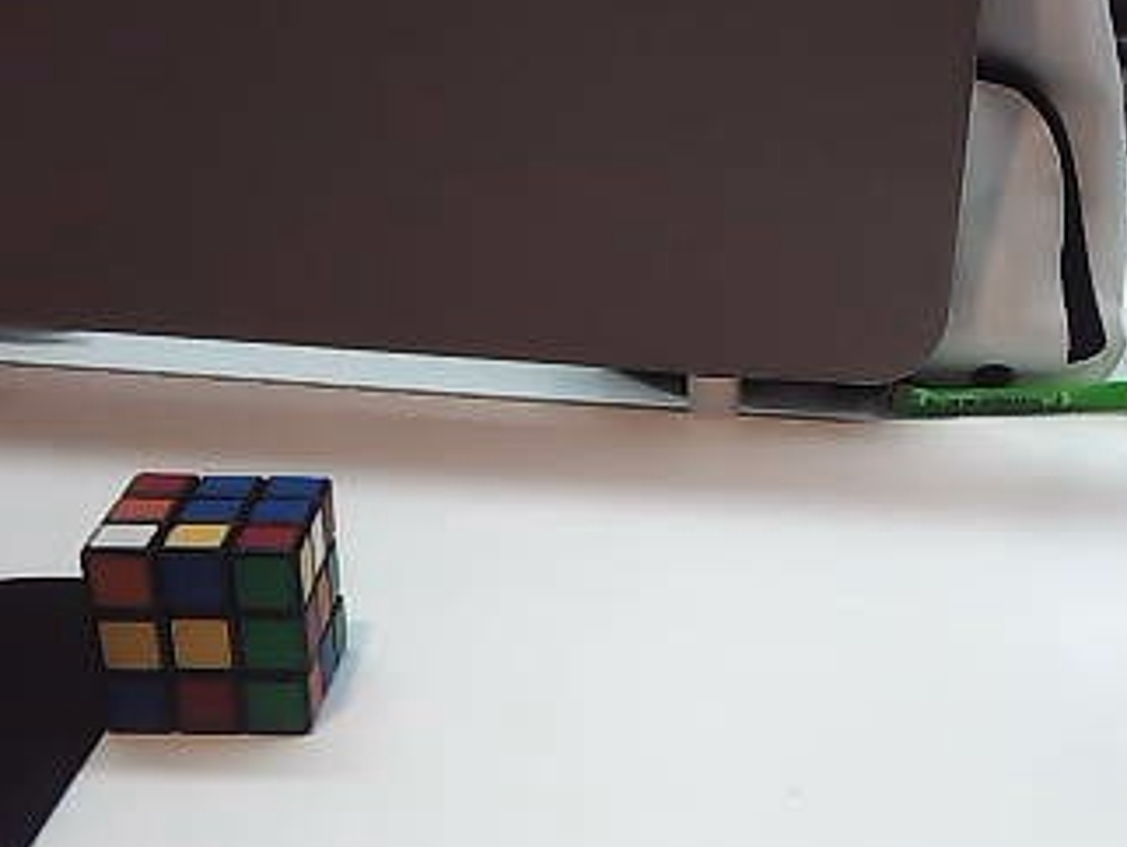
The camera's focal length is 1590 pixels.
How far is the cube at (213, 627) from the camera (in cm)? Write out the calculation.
Real size ≈ 7.6 cm
Edges: (213, 477), (213, 733)
Size in the image = 733 − 477 = 256 px
Distance = focal length × real size ÷ size in the image = 1590 × 7.6 ÷ 256 = 47.2 cm
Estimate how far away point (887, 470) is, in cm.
66.5
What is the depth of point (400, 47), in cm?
65.3
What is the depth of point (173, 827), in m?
0.413
